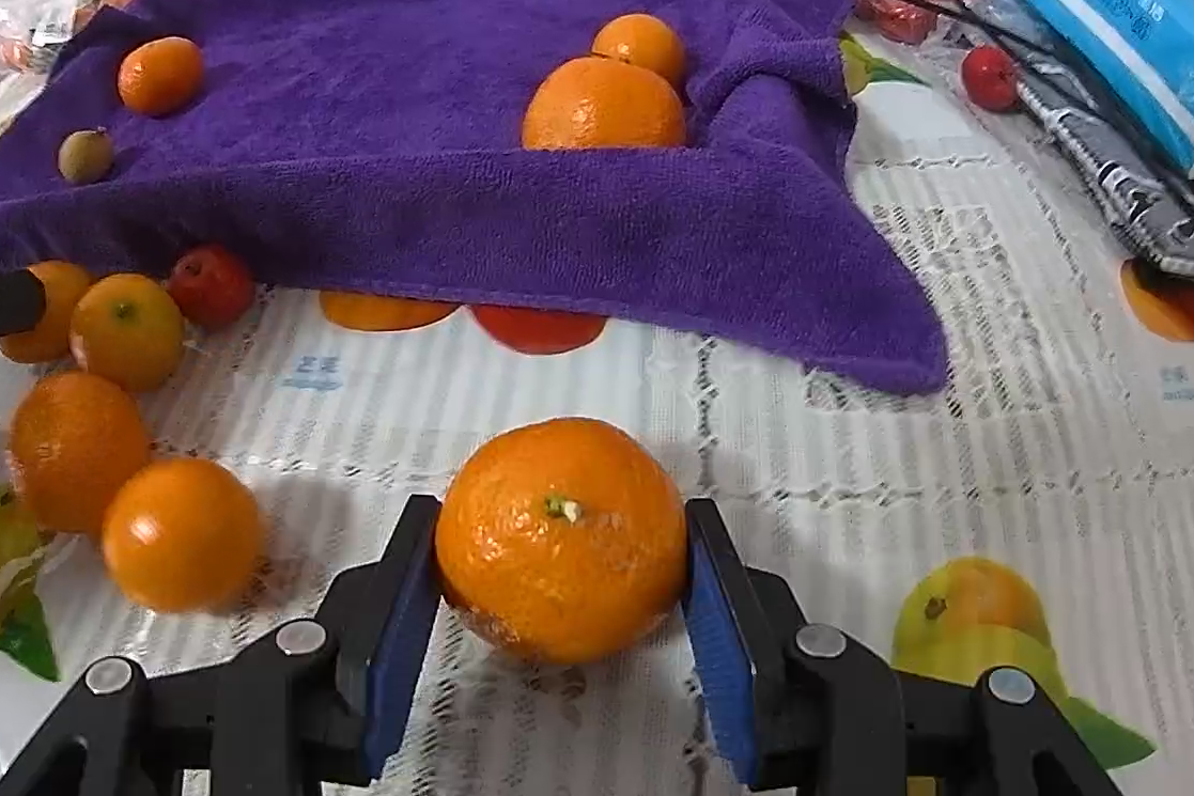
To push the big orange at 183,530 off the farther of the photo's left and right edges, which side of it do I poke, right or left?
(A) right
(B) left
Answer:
B
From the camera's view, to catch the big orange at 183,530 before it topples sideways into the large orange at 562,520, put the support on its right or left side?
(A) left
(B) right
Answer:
B
